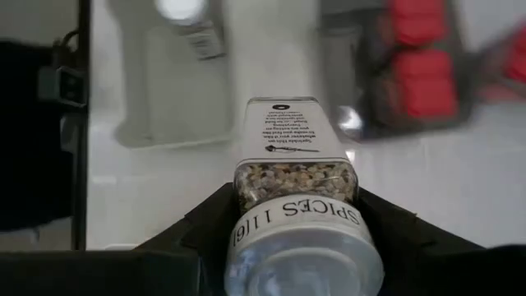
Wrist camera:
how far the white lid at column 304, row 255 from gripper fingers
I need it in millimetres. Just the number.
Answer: 38
